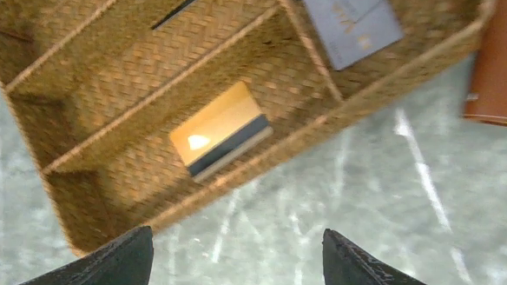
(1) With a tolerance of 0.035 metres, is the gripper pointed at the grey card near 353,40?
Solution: no
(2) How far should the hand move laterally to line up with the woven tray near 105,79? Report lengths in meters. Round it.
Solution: 0.14 metres to the left
